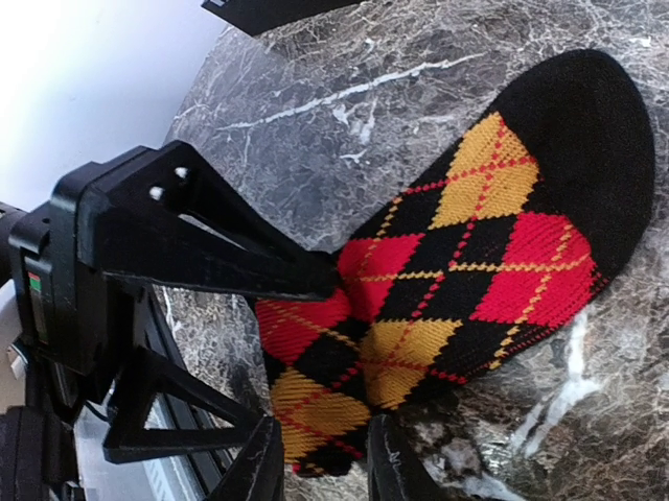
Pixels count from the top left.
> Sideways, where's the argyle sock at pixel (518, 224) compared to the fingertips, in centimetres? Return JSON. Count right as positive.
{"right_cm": 6}
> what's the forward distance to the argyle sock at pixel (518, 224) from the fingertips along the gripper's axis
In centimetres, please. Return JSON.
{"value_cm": 3}
